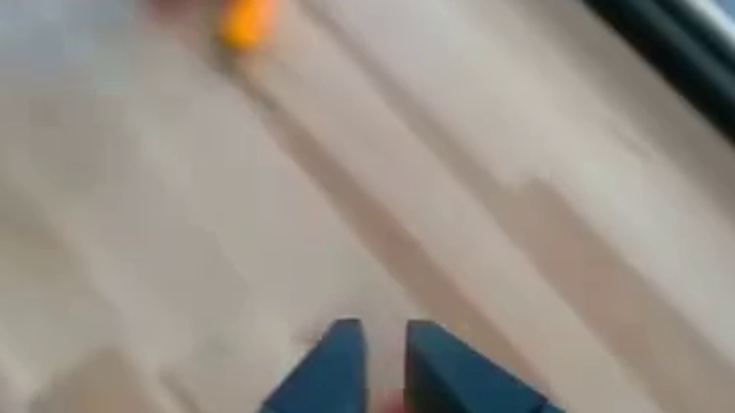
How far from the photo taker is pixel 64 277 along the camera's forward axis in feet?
0.793

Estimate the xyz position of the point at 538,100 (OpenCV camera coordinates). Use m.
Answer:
(0.069, -0.043, 0.274)

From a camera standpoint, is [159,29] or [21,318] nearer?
[21,318]

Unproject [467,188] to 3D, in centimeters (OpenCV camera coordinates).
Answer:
(3.9, -0.7, 26.1)

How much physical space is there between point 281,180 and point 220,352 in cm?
7.0

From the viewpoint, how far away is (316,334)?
240 mm

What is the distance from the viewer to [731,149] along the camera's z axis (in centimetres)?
27.2

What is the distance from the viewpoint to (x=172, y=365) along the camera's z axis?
0.766 feet

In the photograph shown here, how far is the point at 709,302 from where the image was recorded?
9.86 inches

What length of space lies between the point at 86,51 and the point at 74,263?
0.091 metres

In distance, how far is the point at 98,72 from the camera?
27.0 cm

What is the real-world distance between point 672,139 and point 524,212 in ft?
0.228

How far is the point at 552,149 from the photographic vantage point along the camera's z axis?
0.268m

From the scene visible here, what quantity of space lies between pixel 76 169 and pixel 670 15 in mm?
245

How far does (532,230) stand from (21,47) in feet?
0.730

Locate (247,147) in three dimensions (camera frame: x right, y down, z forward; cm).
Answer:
(-4.8, -2.3, 26.2)

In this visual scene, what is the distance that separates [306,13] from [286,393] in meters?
0.233

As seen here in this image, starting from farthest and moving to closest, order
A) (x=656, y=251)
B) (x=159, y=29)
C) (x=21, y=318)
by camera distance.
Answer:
(x=159, y=29), (x=656, y=251), (x=21, y=318)

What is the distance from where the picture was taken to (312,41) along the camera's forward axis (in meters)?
0.279

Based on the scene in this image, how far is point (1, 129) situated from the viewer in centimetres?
26.0

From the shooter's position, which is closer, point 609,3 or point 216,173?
point 216,173

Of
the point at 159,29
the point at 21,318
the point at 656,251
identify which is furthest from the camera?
the point at 159,29
